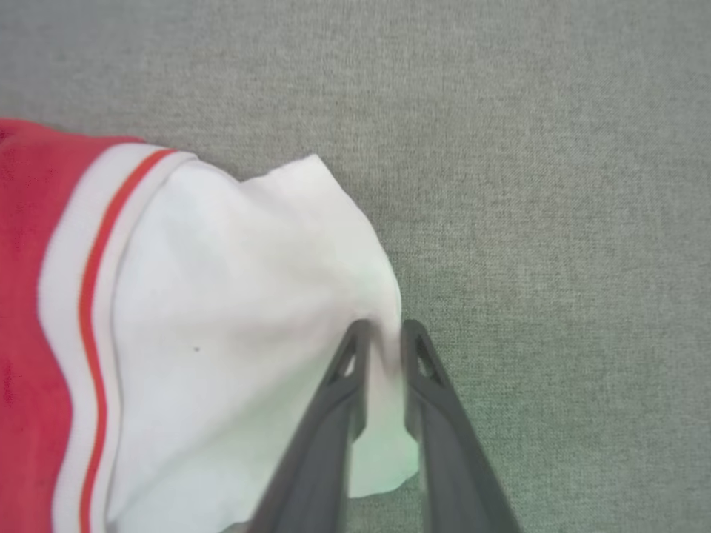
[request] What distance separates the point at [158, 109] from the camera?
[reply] 14.5 centimetres.
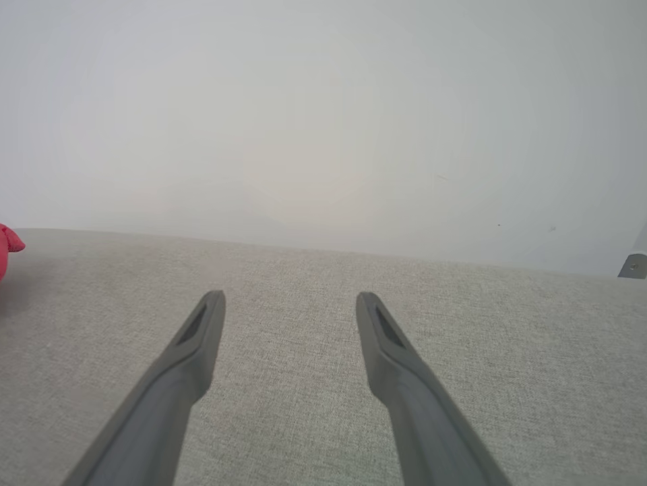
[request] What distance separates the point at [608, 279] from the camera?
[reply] 29.1 centimetres.
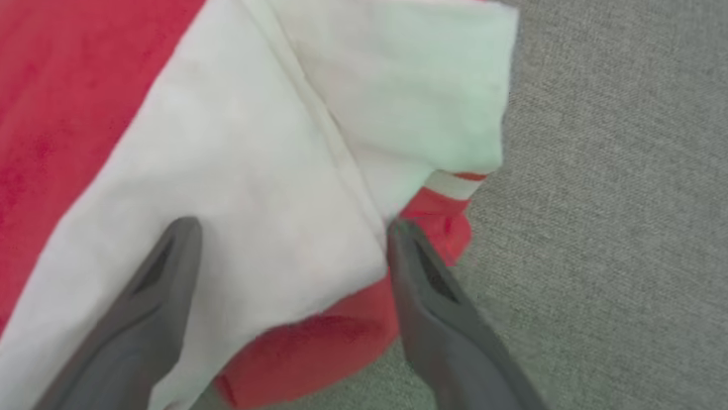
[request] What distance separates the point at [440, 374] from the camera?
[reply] 8.4 centimetres.
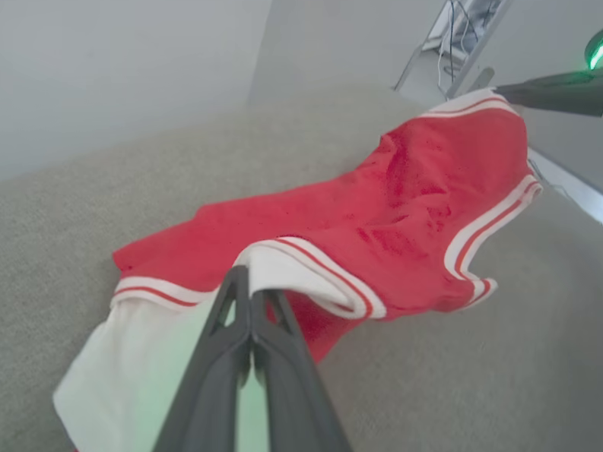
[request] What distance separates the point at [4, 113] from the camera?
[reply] 34.7 centimetres.
